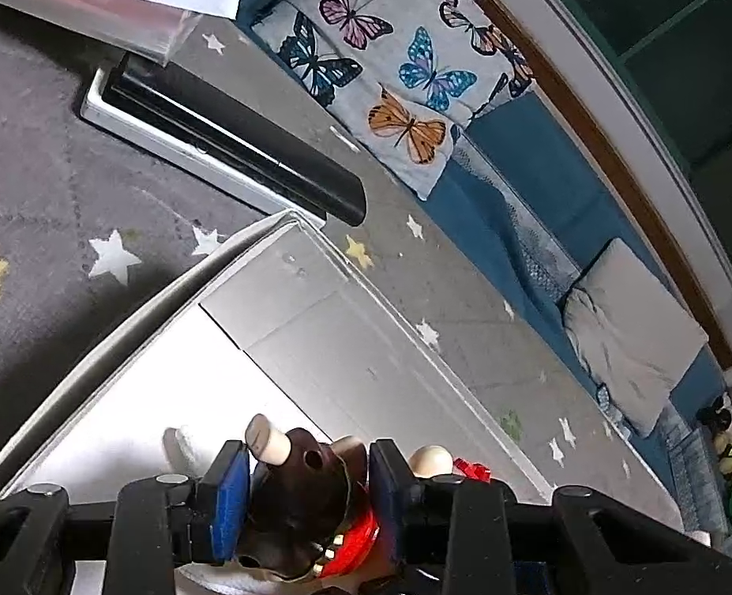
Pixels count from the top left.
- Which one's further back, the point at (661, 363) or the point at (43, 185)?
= point at (661, 363)
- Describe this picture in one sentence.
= A black gripper with a blue pad holds a dark brown and red toy over an open white box on a gray star-patterned surface, with a butterfly-print cushion and a plain gray cushion on blue fabric behind.
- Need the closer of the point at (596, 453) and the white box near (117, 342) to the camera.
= white box near (117, 342)
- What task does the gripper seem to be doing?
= It seems to be picking up a small dark brown toy from a white box or putting it in.
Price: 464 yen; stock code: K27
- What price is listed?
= The listed price is 464 yen.
